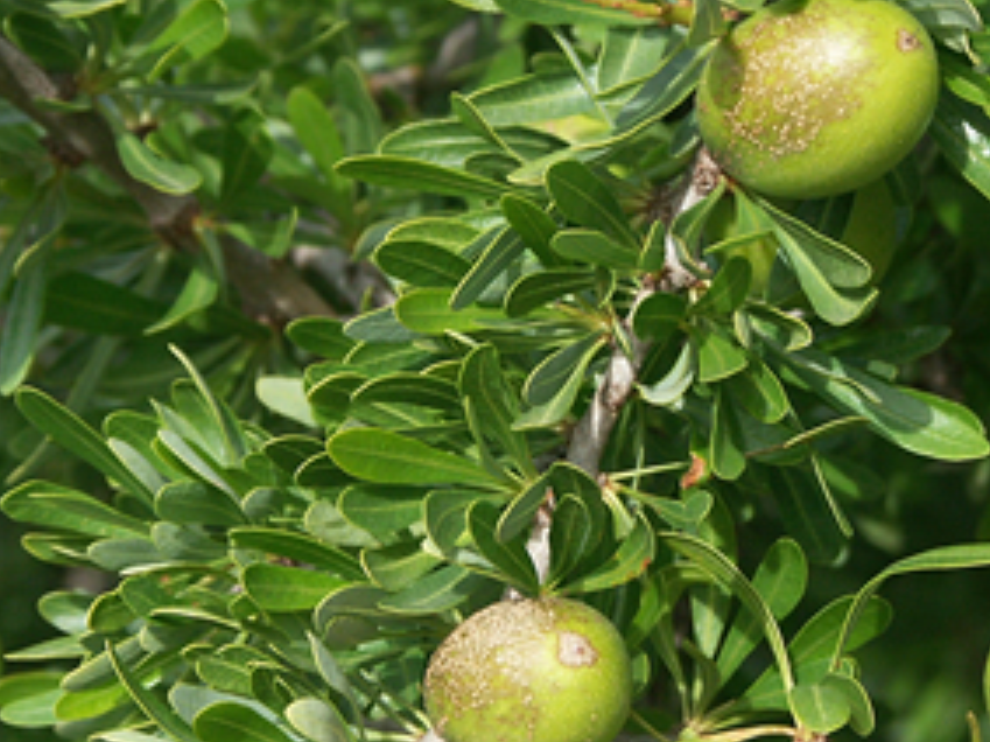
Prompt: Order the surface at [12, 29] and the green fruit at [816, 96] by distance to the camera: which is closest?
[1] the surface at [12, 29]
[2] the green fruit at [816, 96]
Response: 2

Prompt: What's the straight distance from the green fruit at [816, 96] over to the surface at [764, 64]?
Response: 0.8 centimetres.

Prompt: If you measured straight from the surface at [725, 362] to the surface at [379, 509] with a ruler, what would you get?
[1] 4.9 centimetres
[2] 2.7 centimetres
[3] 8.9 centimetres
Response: 1

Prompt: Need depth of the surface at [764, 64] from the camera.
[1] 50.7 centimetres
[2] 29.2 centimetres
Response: 2

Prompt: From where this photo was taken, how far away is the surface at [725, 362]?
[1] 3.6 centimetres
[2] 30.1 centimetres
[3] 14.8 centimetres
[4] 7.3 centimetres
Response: 2

